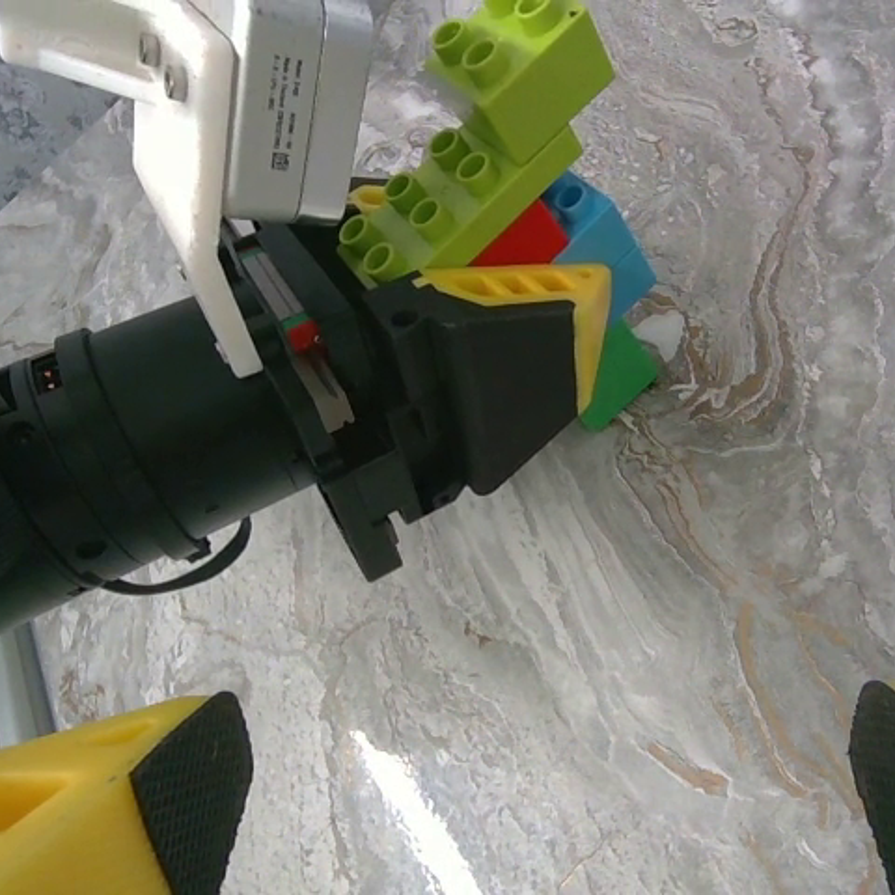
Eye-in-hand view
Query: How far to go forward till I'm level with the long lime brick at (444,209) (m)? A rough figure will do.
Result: About 0.12 meters.
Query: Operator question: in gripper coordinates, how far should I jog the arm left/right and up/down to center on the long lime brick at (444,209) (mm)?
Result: Left 24 millimeters / up 49 millimeters.
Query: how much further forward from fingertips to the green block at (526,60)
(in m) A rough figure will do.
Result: About 0.11 meters.
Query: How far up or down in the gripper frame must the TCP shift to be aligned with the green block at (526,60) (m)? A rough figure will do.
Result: Up 0.08 meters.
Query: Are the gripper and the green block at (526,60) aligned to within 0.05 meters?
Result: No.
